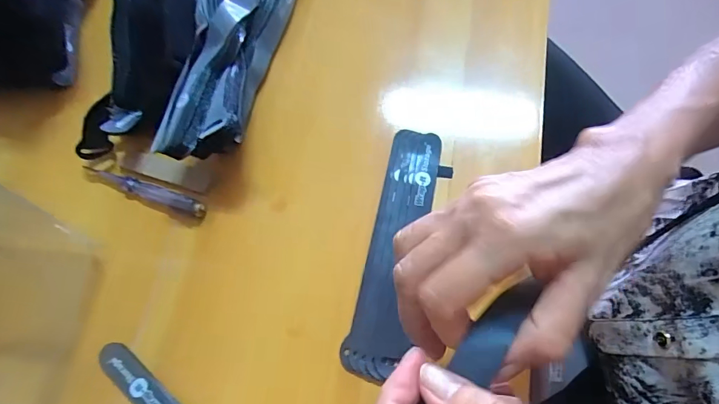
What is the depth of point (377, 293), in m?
0.33
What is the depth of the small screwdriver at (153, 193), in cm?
35.7
